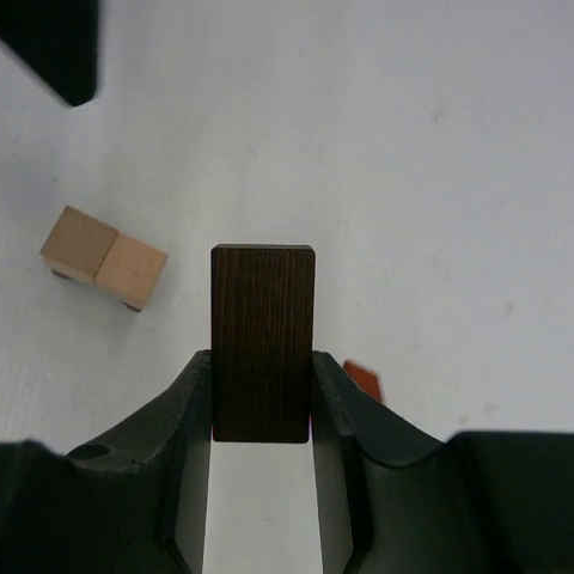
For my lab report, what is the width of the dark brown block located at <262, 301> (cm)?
3 cm.
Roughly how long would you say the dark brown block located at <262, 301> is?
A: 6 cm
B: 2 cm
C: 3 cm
A
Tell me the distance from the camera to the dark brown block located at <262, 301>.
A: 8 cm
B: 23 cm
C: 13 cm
C
